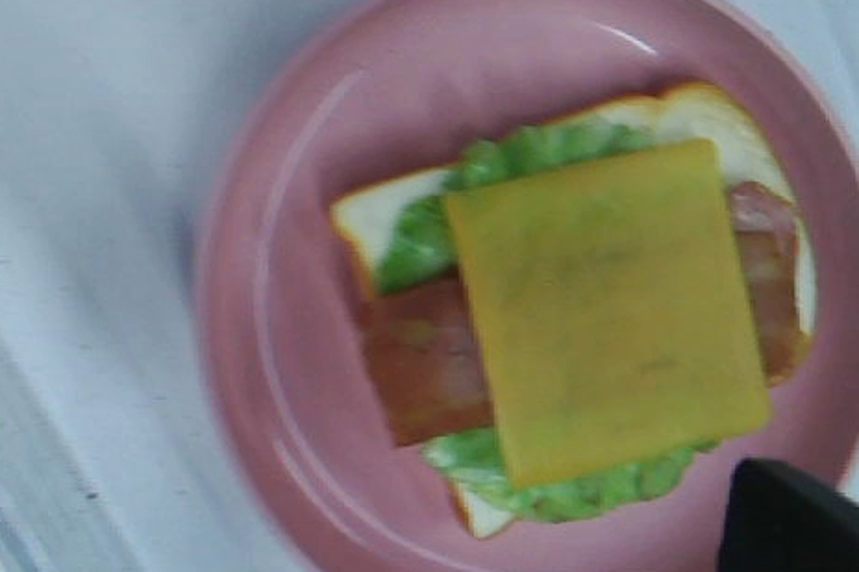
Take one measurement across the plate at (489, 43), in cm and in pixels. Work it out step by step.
Real size ≈ 20.0 cm
Edges: (305, 554), (775, 45)
Size in pixels = √((775 − 305)² + (554 − 45)²) = 693 px
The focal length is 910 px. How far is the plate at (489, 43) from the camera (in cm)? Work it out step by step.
Distance from the camera = focal length × real size / size in pixels = 910 × 20.0 / 693 = 26.3 cm
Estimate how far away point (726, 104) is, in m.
0.276
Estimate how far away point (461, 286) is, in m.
0.257
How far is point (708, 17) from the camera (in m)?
0.266
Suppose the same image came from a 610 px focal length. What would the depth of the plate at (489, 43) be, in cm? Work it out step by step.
Distance from the camera = focal length × real size / size in pixels = 610 × 20.0 / 693 = 17.6 cm
